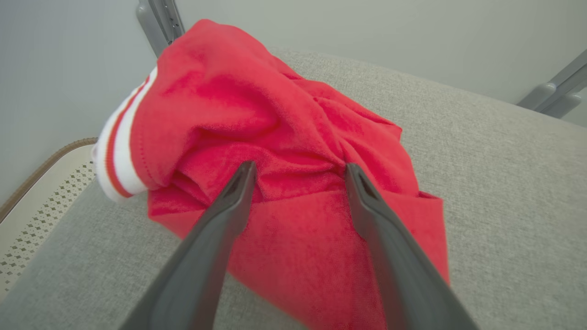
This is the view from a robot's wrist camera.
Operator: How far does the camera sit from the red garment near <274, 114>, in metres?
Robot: 0.117
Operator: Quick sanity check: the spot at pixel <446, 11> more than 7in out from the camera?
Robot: Yes
